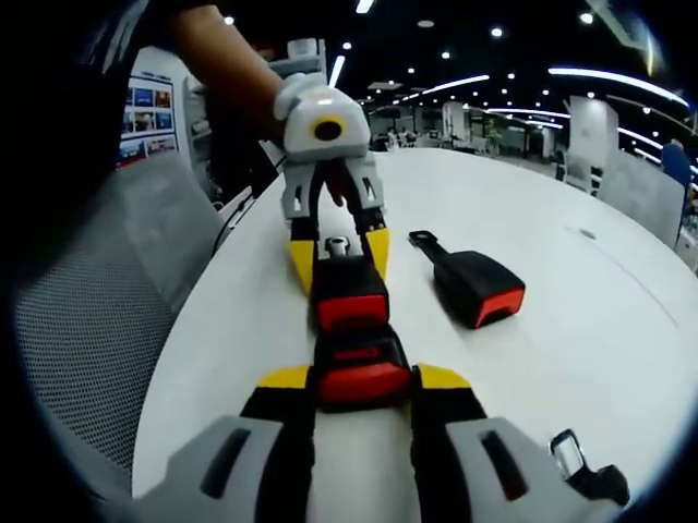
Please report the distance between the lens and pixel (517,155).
approximately 4.083 m
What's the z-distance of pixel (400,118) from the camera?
approximately 5.116 m
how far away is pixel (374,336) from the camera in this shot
approximately 0.122 m
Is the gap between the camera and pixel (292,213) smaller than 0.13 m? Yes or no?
no
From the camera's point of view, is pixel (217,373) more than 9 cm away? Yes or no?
yes
